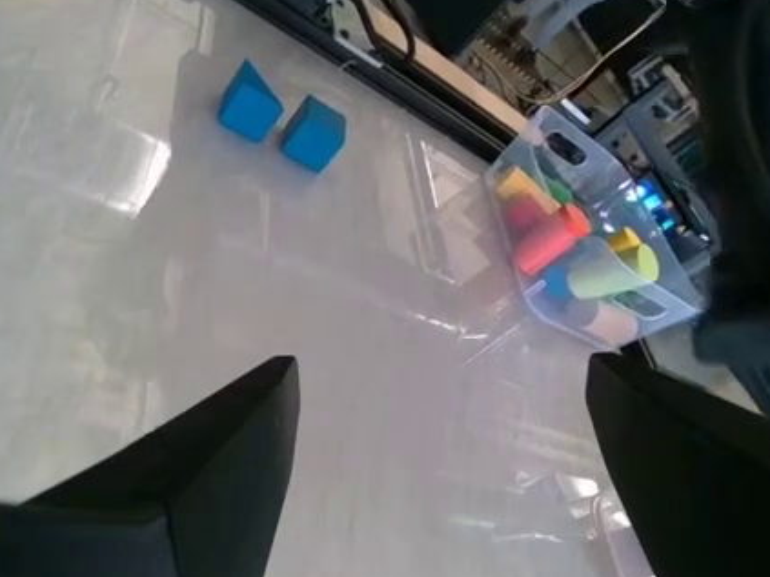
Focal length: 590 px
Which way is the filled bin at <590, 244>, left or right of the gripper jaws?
right
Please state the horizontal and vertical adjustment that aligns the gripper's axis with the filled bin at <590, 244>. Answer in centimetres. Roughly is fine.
right: 14 / down: 7
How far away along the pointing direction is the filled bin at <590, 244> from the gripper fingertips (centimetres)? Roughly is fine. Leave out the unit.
32
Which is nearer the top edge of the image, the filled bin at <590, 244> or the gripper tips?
the filled bin at <590, 244>
